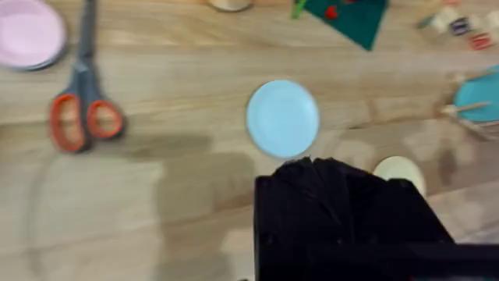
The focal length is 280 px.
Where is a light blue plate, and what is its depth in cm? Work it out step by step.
Location: (283, 118)
Opposite edges: (283, 80), (283, 158)
Span in pixels = 158 − 80 = 78 px
True span ≈ 11.6 cm
Depth = focal length × true span / span in pixels = 280 × 11.6 / 78 = 41.6 cm
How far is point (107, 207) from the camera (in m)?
0.34
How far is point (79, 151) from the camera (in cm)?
33.0
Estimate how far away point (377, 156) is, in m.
0.48
